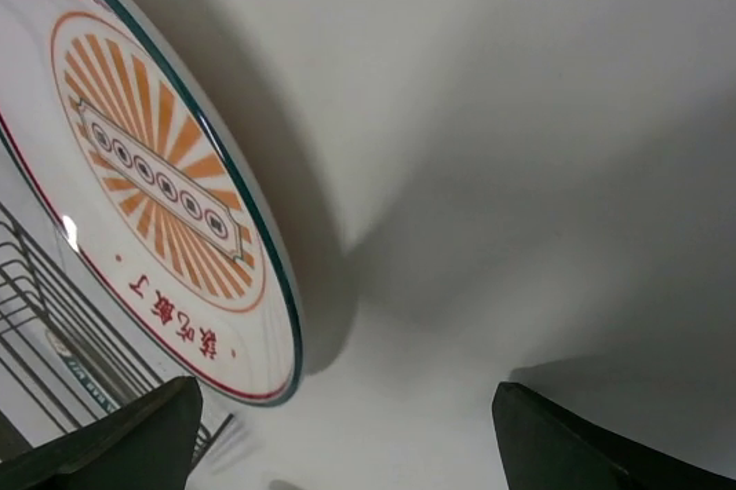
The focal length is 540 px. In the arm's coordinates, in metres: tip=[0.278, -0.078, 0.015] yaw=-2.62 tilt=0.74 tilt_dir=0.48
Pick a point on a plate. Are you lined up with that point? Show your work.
Plate: at (109, 130)
Going straight down, the gripper lands at: (414, 328)
Offset right in the image: about -0.149 m
Offset up in the image: about 0.015 m
Image right, in the arm's axes = (cos(yaw), sin(yaw)) = (cos(-2.62), sin(-2.62)) = (-0.867, -0.498)
Image up, in the arm's axes = (-sin(yaw), cos(yaw)) = (0.498, -0.867)
Move = offset right * image right + offset up * image up = -0.149 * (-0.867, -0.498) + 0.015 * (0.498, -0.867) = (0.137, 0.061) m
Target = tip + move = (0.278, -0.078) + (0.137, 0.061) = (0.415, -0.017) m
Length of the move = sqrt(0.137^2 + 0.061^2) = 0.150 m
Lined up (within 0.02 m)? 0.150 >= 0.02, so no
